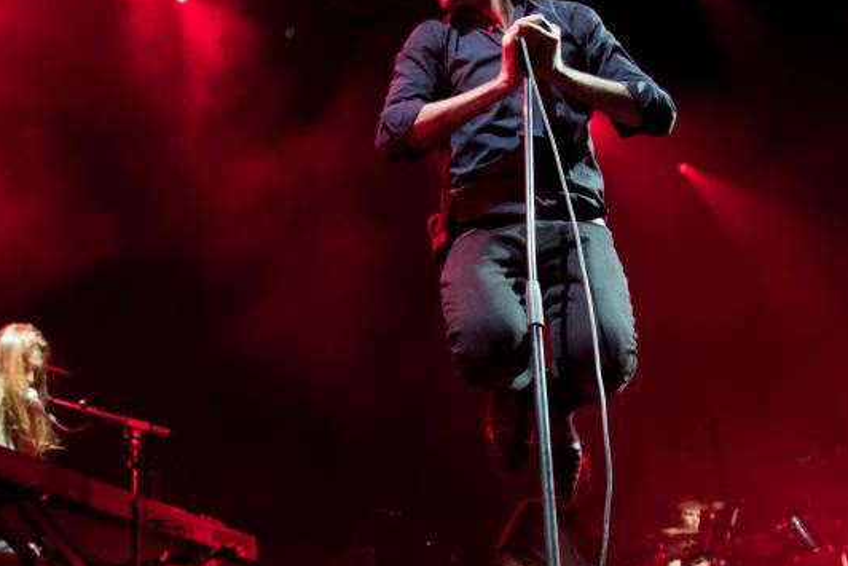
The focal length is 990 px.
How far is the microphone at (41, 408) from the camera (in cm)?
427.3
